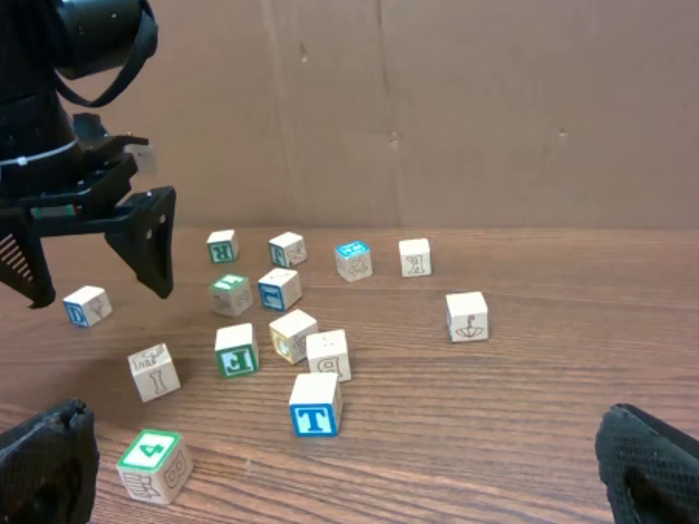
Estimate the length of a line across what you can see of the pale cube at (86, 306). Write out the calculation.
True span ≈ 4.1 cm
Endpoints: (68, 316), (105, 297)
Span in pixels = sqrt((105 - 68)^2 + (316 - 297)^2) = 42 px
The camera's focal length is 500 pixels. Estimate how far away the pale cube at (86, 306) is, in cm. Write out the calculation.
Depth = focal length * true span / span in pixels = 500 * 4.1 / 42 = 48.8 cm
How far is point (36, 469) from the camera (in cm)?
7.7
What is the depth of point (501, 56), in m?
0.525
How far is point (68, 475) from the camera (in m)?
0.086
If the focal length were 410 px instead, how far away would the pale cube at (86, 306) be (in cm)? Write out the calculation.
Depth = focal length * true span / span in pixels = 410 * 4.1 / 42 = 40.0 cm
